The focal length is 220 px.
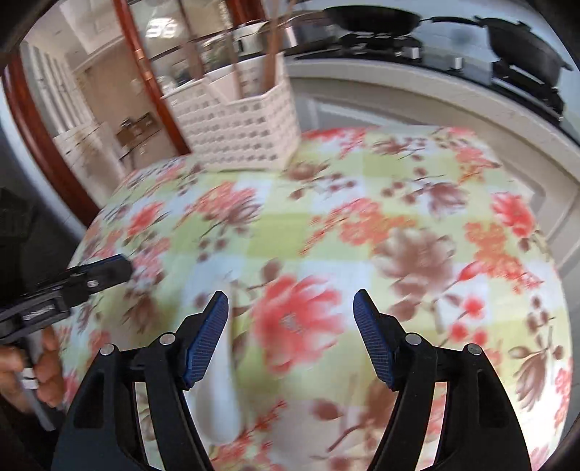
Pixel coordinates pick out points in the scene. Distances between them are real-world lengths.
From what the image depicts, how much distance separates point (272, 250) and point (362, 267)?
8.2 centimetres

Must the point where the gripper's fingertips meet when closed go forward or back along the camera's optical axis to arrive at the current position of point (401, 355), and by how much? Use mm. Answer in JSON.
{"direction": "back", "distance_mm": 63}

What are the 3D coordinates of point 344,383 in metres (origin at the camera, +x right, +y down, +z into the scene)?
(0.036, 0.097, 0.125)

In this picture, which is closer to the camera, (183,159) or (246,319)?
(246,319)

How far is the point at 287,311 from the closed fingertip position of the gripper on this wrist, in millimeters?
43

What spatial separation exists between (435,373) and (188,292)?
0.207m

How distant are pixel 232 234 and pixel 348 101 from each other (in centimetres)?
43.5

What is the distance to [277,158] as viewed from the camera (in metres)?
0.265

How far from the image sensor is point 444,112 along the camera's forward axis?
27.3cm

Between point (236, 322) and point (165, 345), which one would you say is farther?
point (236, 322)

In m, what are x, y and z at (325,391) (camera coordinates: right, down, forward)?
(0.023, 0.102, 0.124)

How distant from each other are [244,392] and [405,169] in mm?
284

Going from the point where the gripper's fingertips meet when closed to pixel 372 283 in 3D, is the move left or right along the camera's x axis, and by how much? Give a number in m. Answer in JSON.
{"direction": "right", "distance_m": 0.063}

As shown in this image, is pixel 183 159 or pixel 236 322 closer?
pixel 236 322

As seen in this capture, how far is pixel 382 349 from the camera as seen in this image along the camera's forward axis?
72 mm

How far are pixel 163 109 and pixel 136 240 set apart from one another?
1158mm

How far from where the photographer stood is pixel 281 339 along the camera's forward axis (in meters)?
0.154

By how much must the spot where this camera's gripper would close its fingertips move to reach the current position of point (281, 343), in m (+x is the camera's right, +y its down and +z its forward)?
(-0.008, 0.040, 0.023)

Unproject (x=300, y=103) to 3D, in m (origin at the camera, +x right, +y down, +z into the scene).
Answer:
(0.026, -0.401, 0.572)

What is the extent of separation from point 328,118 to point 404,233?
1.565 feet

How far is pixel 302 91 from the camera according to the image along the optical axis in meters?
0.522

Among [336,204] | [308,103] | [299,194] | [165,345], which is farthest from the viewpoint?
[308,103]

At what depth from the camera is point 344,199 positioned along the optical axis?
0.228 m

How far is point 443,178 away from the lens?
0.712 feet

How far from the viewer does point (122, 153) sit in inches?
131.72

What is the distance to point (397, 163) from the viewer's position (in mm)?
248

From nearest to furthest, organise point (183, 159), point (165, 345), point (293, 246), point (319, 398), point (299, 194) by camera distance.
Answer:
point (165, 345) < point (319, 398) < point (293, 246) < point (299, 194) < point (183, 159)
